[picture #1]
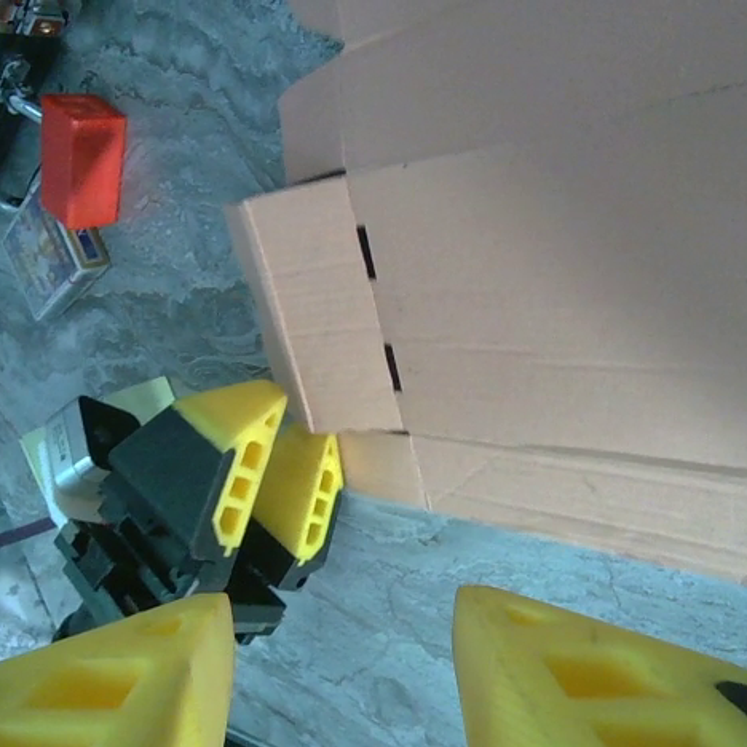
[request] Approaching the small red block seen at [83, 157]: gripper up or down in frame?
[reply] Up.
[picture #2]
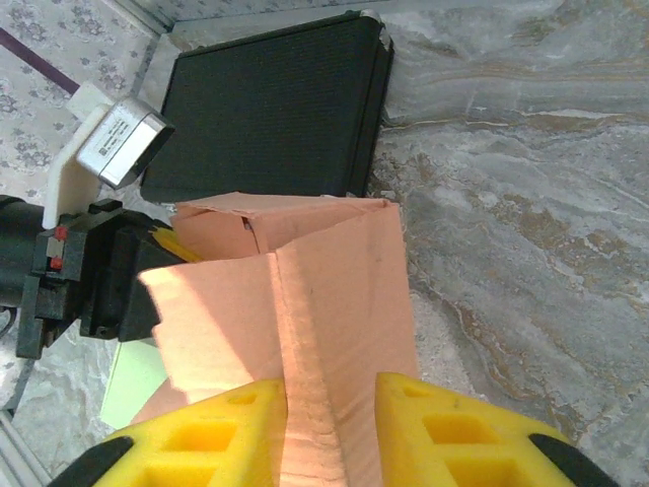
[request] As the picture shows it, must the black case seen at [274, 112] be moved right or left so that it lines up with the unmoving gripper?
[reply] Right.
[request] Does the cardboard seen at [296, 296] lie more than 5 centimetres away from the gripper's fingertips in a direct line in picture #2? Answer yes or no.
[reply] No.
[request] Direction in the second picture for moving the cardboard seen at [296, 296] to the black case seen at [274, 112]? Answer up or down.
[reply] Up.
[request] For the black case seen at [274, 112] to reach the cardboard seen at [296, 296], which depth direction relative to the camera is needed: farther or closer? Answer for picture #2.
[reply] Closer.
